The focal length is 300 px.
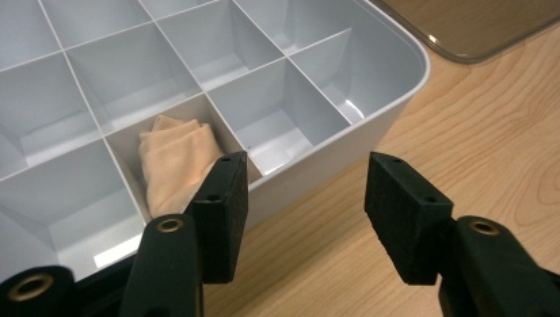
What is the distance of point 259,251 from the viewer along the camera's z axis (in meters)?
0.19

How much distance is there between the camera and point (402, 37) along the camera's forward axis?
7.30 inches

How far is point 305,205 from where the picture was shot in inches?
8.18

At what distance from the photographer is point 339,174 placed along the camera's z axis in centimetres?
22.1

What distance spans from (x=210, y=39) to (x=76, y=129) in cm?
12.7

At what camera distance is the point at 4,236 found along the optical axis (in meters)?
0.14

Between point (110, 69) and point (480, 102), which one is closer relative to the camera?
point (110, 69)

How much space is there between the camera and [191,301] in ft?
0.16

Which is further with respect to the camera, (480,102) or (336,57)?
(480,102)

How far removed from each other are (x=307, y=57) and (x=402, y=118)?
0.332 feet

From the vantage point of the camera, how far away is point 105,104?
0.23m

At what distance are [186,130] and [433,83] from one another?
0.23 meters

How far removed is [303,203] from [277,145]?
0.05 m

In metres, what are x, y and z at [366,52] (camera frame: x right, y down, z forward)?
(0.064, -0.078, 0.216)

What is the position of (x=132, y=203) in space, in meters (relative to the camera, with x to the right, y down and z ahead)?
(-0.099, 0.031, 0.197)

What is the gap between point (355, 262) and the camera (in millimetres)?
190

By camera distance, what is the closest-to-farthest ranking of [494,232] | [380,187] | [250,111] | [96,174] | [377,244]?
[494,232]
[380,187]
[96,174]
[377,244]
[250,111]
